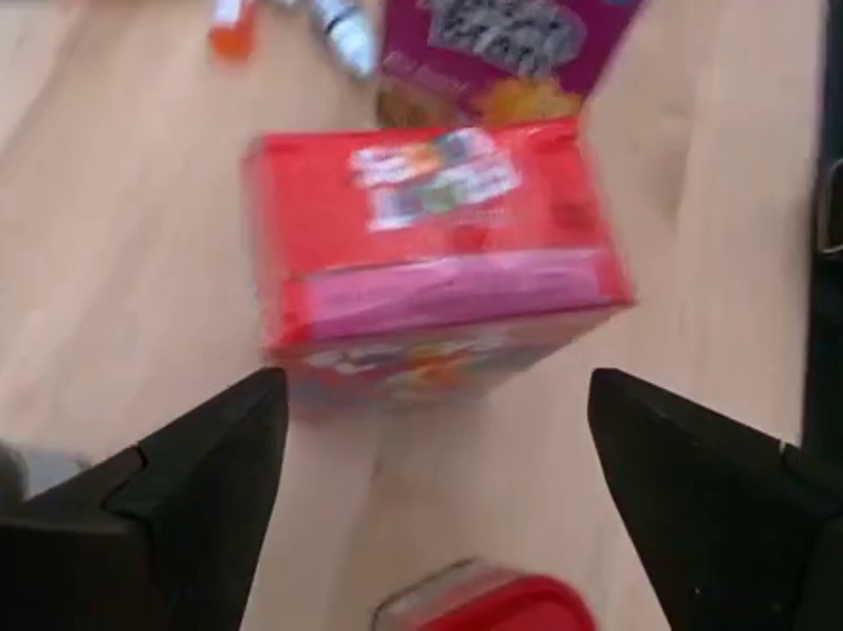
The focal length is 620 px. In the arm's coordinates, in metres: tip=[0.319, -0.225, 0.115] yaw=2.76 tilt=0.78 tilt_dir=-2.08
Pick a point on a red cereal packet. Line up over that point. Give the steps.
Red cereal packet: at (439, 258)
Where the gripper would land: (376, 487)
Error right in the image ≈ -0.001 m
Error up in the image ≈ 0.024 m
Image right, in the arm's axes = (cos(yaw), sin(yaw)) = (cos(2.76), sin(2.76)) = (-0.928, 0.372)
Image up, in the arm's axes = (-sin(yaw), cos(yaw)) = (-0.372, -0.928)
Move = error right · image right + error up · image up = -0.001 · (-0.928, 0.372) + 0.024 · (-0.372, -0.928) = (-0.008, -0.023) m
Goal = tip + move = (0.319, -0.225) + (-0.008, -0.023) = (0.311, -0.248) m
Length of the move = √((-0.008)² + (-0.023)²) = 0.024 m
Lined up before the move (within 0.02 m)? 0.024 ≥ 0.02, so no
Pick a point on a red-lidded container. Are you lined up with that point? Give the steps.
Red-lidded container: at (481, 595)
Where the gripper would land: (376, 487)
Error right in the image ≈ 0.017 m
Error up in the image ≈ -0.033 m
Image right, in the arm's axes = (cos(yaw), sin(yaw)) = (cos(2.76), sin(2.76)) = (-0.928, 0.372)
Image up, in the arm's axes = (-sin(yaw), cos(yaw)) = (-0.372, -0.928)
Move = error right · image right + error up · image up = 0.017 · (-0.928, 0.372) + (-0.033) · (-0.372, -0.928) = (-0.004, 0.037) m
Goal = tip + move = (0.319, -0.225) + (-0.004, 0.037) = (0.315, -0.188) m
Length of the move = √((-0.004)² + 0.037²) = 0.037 m
Lined up (within 0.02 m)? 0.037 ≥ 0.02, so no
